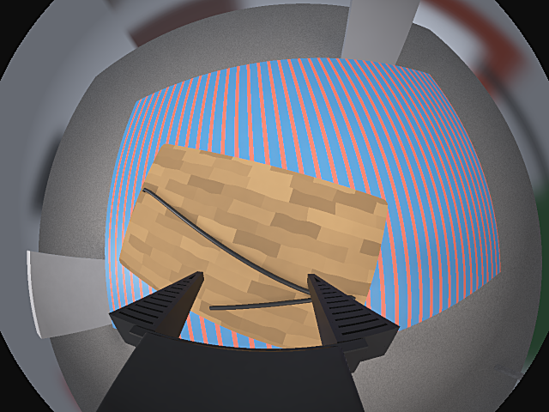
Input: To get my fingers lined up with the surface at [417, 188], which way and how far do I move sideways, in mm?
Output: 250 millimetres right
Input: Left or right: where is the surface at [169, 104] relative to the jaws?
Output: left
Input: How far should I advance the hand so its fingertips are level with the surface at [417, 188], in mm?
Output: 123 millimetres
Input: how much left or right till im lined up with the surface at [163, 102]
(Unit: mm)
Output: 243 millimetres left
